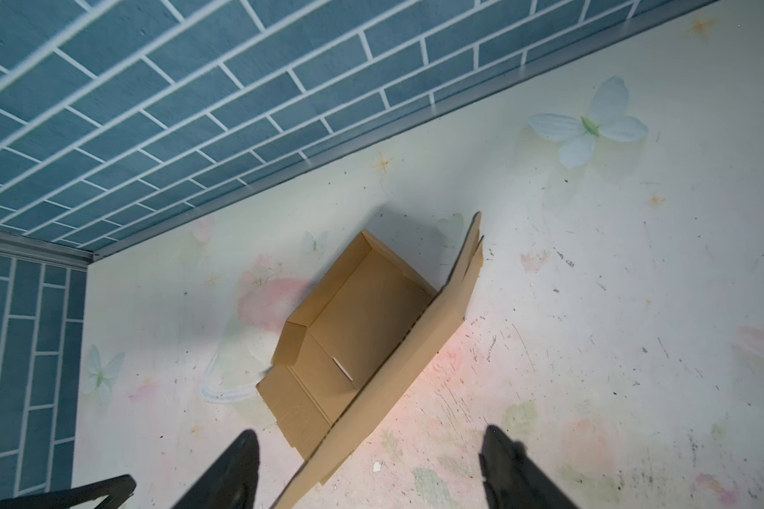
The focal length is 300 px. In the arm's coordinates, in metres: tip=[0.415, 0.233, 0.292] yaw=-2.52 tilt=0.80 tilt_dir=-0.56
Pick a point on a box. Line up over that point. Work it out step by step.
Box: pixel (371, 324)
Spot straight below the gripper: (450, 380)
Gap right in the image ≈ -0.095 m
Gap up in the image ≈ 0.063 m
Image right, in the arm's axes = (cos(yaw), sin(yaw)) = (cos(-2.52), sin(-2.52)) = (-0.813, -0.582)
Image up, in the arm's axes = (-sin(yaw), cos(yaw)) = (0.582, -0.813)
Move = gap right × image right + gap up × image up = -0.095 × (-0.813, -0.582) + 0.063 × (0.582, -0.813) = (0.114, 0.004) m
Target = tip + move = (0.415, 0.233) + (0.114, 0.004) = (0.529, 0.237) m
Distance to move = √(0.114² + 0.004²) = 0.114 m
Lined up already (within 0.02 m)? 0.114 ≥ 0.02, so no
